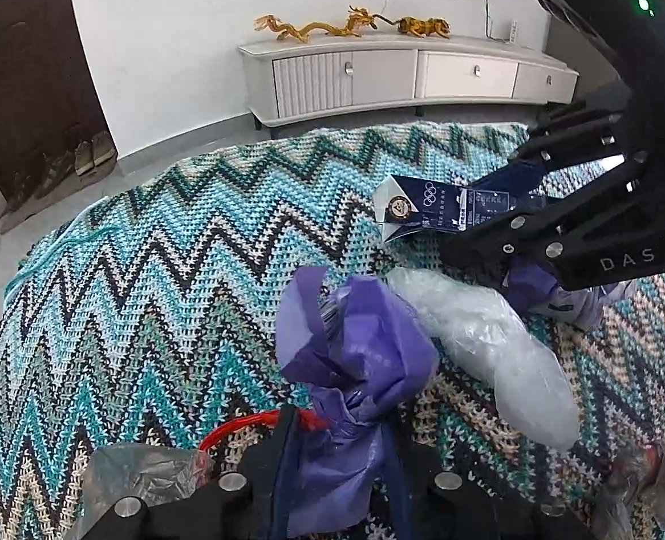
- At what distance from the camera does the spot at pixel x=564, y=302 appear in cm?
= 14.6
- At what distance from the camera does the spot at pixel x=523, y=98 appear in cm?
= 150.5
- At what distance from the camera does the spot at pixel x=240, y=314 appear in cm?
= 17.1
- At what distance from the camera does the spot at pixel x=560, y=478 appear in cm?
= 10.6
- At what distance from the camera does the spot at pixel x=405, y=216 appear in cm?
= 16.9
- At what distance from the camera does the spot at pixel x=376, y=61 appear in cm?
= 116.0
